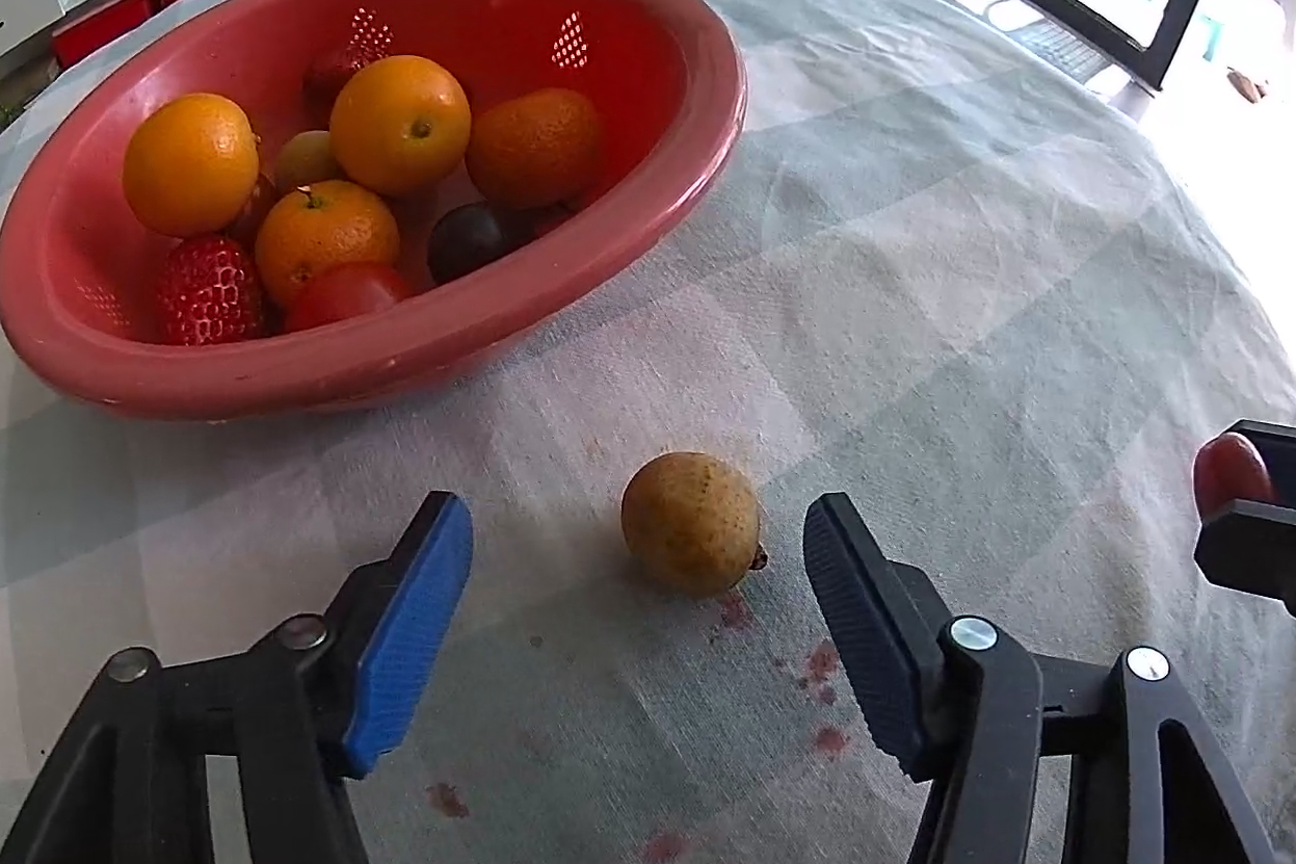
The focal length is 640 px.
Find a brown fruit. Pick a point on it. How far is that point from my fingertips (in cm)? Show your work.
Where the fingertips would meet: pixel (634, 508), depth ≈ 13.1 cm
Brown fruit: pixel (693, 523), depth ≈ 10.7 cm
Ahead = object depth - fingertip depth = 10.7 - 13.1 = -2.4 cm
Right of the fingertips ≈ 1.0 cm
Down from the fingertips ≈ -0.3 cm
Distance = sqrt(ahead^2 + right^2 + down^2) = sqrt((-2.4)^2 + 1.0^2 + (-0.3)^2) = 2.6 cm
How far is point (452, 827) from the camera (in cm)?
8.9
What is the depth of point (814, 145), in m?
0.209
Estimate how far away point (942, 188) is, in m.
0.199
